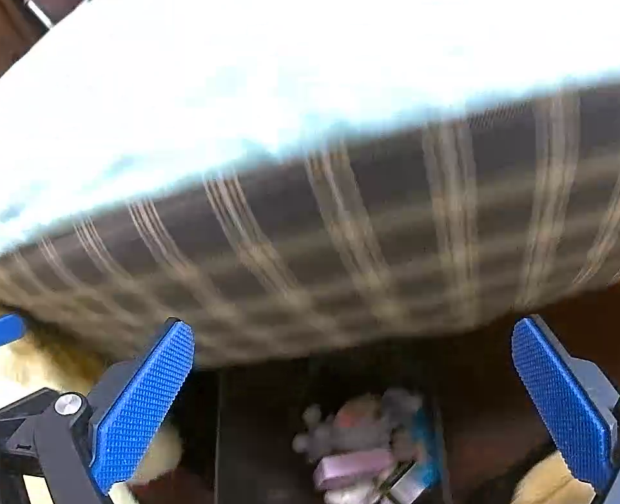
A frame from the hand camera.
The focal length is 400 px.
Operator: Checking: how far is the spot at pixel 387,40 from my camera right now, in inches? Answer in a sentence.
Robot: The camera sees the spot at pixel 387,40 at a depth of 4.2 in.
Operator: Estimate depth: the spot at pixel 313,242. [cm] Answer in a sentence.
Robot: Measured from the camera, the spot at pixel 313,242 is 15.7 cm away.
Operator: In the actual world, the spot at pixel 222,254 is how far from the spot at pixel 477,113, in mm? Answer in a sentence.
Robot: The direct distance between the spot at pixel 222,254 and the spot at pixel 477,113 works out to 114 mm.
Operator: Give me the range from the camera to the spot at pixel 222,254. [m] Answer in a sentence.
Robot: The spot at pixel 222,254 lies at roughly 0.166 m from the camera.
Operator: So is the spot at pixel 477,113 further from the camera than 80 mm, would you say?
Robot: yes
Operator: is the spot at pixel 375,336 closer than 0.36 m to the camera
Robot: yes
